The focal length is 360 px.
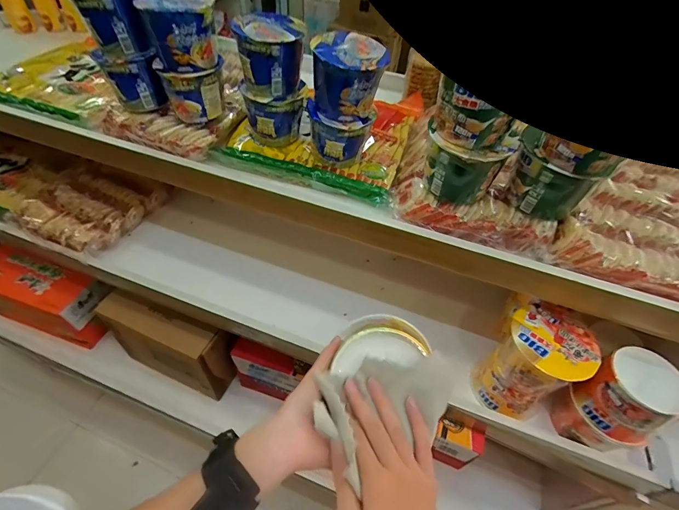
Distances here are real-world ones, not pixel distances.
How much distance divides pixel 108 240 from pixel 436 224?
2.770 ft

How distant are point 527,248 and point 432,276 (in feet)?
1.18

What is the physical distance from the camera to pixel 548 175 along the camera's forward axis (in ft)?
1.79

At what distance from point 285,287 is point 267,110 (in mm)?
480

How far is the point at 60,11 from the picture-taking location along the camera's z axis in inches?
46.07

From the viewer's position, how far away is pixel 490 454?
3.140 feet

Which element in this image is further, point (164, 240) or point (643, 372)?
point (164, 240)

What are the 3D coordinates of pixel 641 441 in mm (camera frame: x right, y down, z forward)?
(531, 327, 630)

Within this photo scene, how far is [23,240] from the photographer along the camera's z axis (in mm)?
968

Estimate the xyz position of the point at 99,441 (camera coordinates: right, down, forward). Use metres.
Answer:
(-0.989, 0.768, 1.473)

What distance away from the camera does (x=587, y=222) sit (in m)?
0.61

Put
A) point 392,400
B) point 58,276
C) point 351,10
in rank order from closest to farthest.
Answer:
point 392,400 → point 58,276 → point 351,10

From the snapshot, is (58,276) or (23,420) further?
(23,420)

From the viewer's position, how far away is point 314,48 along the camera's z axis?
23.07 inches

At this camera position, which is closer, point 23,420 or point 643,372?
point 643,372

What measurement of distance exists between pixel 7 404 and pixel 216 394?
3.273 ft

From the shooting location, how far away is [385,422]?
0.36 metres

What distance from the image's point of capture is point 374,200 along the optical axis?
688 millimetres

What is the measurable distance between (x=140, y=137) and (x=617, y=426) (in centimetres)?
104.8

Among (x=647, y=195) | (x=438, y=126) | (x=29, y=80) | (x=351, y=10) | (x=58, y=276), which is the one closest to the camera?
(x=438, y=126)

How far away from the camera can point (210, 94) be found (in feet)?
2.34

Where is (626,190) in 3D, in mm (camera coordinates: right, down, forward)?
(544, -122, 679)

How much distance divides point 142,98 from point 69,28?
83.1 cm
